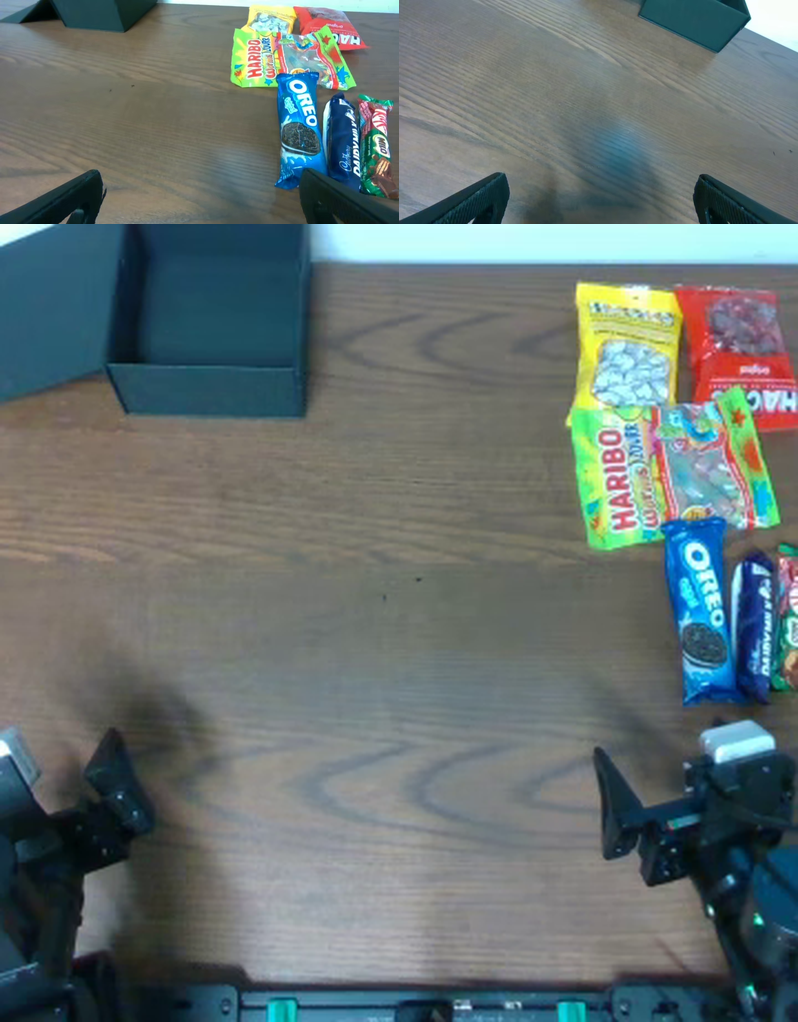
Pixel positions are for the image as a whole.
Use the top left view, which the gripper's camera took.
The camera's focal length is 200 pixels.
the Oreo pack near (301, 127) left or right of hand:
right
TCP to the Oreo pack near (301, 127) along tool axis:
11.6 cm
